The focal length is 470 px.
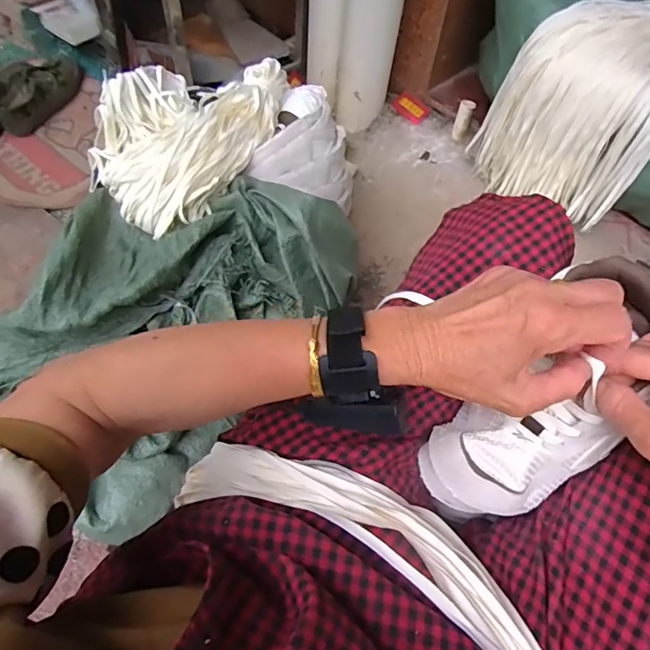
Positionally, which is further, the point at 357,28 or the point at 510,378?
the point at 357,28

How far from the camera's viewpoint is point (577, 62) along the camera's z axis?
2.398 ft

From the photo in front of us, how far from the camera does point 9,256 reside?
93.3 cm

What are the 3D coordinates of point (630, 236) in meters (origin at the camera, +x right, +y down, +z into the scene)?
(0.572, -0.165, 0.886)

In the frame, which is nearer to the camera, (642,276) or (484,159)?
(642,276)

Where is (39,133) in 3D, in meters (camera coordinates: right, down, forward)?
(-0.669, -0.450, 1.110)

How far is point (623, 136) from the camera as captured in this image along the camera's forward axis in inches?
29.60

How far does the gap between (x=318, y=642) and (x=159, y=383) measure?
6.34 inches

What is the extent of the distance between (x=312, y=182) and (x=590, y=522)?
0.578 m

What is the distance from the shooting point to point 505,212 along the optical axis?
408mm

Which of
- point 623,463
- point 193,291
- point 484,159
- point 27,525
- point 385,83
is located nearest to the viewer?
point 27,525

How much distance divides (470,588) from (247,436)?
7.68 inches

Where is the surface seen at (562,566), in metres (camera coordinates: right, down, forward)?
(0.166, 0.169, 0.330)

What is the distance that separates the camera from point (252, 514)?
30.7cm

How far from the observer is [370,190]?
103.4cm

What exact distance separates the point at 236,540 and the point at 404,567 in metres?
0.110

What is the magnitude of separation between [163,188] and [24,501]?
541mm

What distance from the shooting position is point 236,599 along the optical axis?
0.792ft

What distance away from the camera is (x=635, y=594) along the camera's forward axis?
306 millimetres

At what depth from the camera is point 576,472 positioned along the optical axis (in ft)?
1.193

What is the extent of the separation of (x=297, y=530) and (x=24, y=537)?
0.150 meters

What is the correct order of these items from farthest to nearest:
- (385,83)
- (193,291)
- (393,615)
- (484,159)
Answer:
(385,83) → (484,159) → (193,291) → (393,615)

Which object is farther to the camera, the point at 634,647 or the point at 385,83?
the point at 385,83
